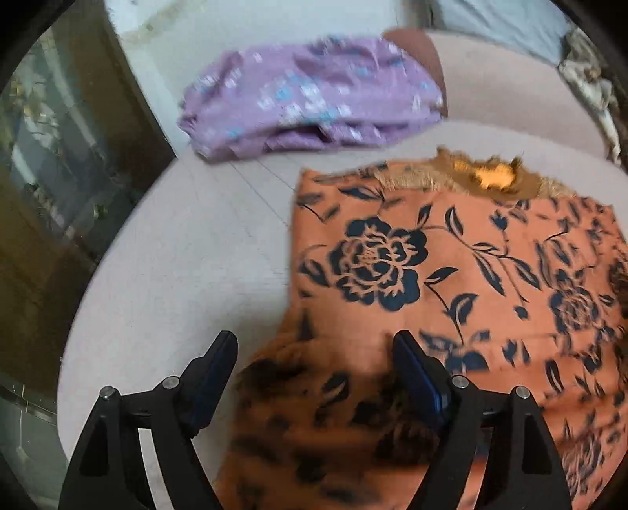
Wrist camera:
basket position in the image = basket not visible
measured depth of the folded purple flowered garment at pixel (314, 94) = 23.4 centimeters
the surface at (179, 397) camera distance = 6.3 centimeters
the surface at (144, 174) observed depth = 72.6 centimeters
